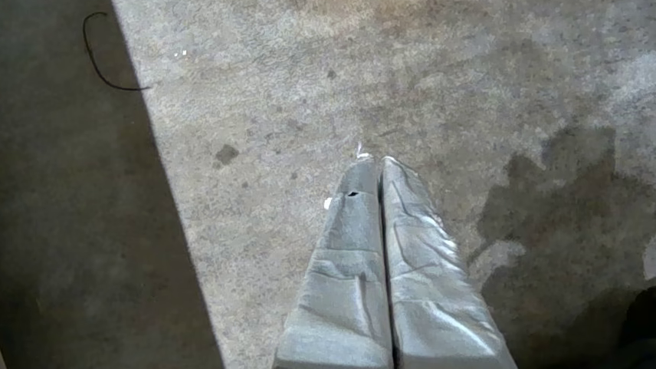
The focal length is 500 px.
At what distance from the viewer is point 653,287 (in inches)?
19.48

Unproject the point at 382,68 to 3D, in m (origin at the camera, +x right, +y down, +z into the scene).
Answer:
(0.055, -0.118, 0.511)

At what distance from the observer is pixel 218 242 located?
53.9 centimetres

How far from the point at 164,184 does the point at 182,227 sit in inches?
1.98

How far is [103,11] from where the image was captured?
517 millimetres

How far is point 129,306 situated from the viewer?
55.1 centimetres

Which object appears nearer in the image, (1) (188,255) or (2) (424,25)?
(2) (424,25)

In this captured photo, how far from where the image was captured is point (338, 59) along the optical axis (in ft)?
1.68

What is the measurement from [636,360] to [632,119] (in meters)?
0.27

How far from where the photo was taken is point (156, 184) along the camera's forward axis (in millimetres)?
534

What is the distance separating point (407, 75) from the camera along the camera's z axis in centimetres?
51.0

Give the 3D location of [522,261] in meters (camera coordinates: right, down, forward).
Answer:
(0.208, 0.083, 0.527)

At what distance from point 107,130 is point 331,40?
256mm

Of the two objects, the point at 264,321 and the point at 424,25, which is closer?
the point at 424,25

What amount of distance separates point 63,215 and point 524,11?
1.741 feet

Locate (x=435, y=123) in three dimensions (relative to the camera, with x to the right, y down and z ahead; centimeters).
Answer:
(11.1, -6.3, 51.4)

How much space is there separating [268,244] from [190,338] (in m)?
0.14

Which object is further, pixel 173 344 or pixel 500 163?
pixel 173 344

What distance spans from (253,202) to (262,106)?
10.3 cm

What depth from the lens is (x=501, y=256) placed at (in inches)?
20.76

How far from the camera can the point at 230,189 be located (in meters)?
0.53
